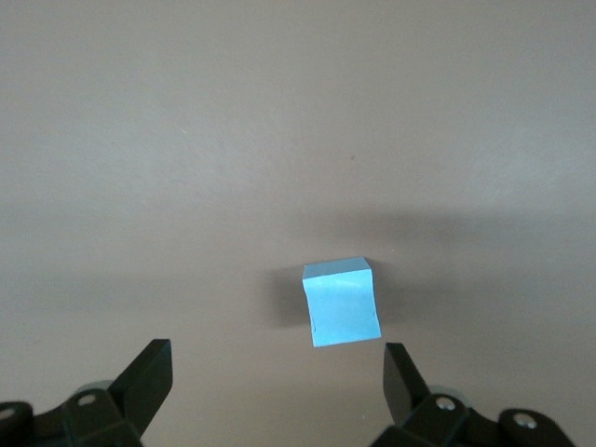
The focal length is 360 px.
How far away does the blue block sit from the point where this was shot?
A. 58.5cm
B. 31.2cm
B. 31.2cm
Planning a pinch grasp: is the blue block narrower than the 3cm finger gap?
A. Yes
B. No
B. No
